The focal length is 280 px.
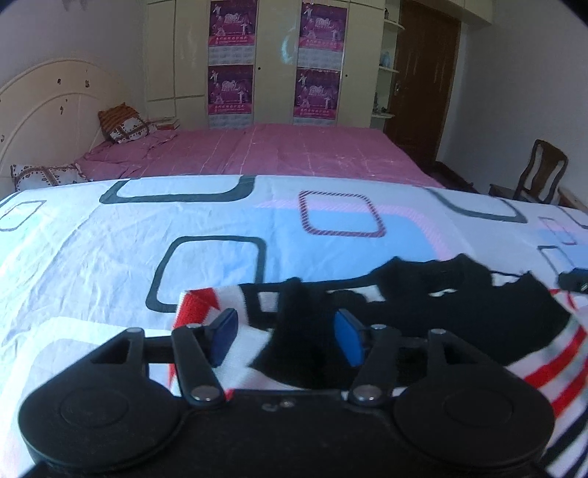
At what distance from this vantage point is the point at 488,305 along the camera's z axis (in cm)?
22.3

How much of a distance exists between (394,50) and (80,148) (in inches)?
116.43

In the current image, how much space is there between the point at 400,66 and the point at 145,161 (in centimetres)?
272.2

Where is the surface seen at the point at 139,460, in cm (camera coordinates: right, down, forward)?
(-2.8, 4.0, 3.4)

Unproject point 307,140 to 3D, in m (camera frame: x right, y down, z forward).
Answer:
(0.106, -0.608, 1.438)

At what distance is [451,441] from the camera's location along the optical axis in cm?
3.8

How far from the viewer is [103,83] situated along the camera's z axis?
1208 millimetres

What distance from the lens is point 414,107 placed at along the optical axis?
8.588ft

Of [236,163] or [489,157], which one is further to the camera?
[489,157]

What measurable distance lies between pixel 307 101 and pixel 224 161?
1.35 metres

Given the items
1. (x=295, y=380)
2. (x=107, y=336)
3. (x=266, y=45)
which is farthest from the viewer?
(x=266, y=45)

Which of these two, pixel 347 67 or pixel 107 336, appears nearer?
pixel 107 336

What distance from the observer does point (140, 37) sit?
4.895ft

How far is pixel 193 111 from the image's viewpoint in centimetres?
207.3

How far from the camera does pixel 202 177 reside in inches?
16.36

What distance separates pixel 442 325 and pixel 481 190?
2.95 m

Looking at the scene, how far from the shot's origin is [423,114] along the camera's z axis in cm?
267.3
